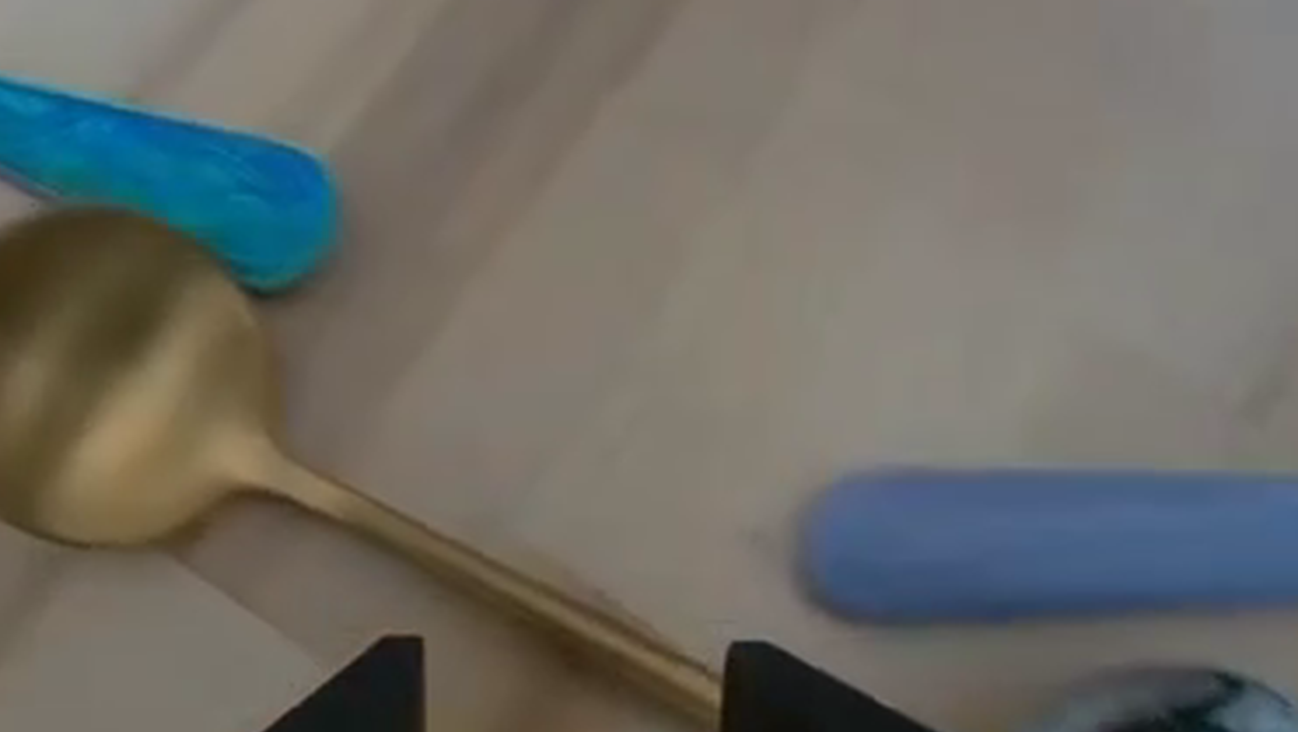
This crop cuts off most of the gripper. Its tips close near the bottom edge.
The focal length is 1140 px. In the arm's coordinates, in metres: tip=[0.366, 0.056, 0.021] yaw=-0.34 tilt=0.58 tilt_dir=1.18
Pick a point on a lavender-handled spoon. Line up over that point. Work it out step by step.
Lavender-handled spoon: pixel (1184, 544)
Spot straight below the gripper: (572, 717)
Offset right in the picture ≈ 0.072 m
Offset up in the picture ≈ 0.019 m
Picture right, in the arm's axes = (cos(yaw), sin(yaw)) = (cos(-0.34), sin(-0.34)) = (0.943, -0.333)
Picture up, in the arm's axes = (-sin(yaw), cos(yaw)) = (0.333, 0.943)
Move = offset right · picture right + offset up · picture up = 0.072 · (0.943, -0.333) + 0.019 · (0.333, 0.943) = (0.074, -0.006) m
Target = tip + move = (0.366, 0.056) + (0.074, -0.006) = (0.440, 0.050) m
Length of the move = √(0.074² + (-0.006)²) = 0.074 m
Already lined up (within 0.02 m)? 0.074 ≥ 0.02, so no
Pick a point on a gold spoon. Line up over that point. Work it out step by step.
Gold spoon: pixel (117, 404)
Spot straight below the gripper: (572, 717)
Offset right in the picture ≈ -0.052 m
Offset up in the picture ≈ 0.034 m
Picture right, in the arm's axes = (cos(yaw), sin(yaw)) = (cos(-0.34), sin(-0.34)) = (0.943, -0.333)
Picture up, in the arm's axes = (-sin(yaw), cos(yaw)) = (0.333, 0.943)
Move = offset right · picture right + offset up · picture up = -0.052 · (0.943, -0.333) + 0.034 · (0.333, 0.943) = (-0.038, 0.049) m
Target = tip + move = (0.366, 0.056) + (-0.038, 0.049) = (0.328, 0.105) m
Length of the move = √((-0.038)² + 0.049²) = 0.062 m
Already lined up (within 0.02 m)? 0.062 ≥ 0.02, so no
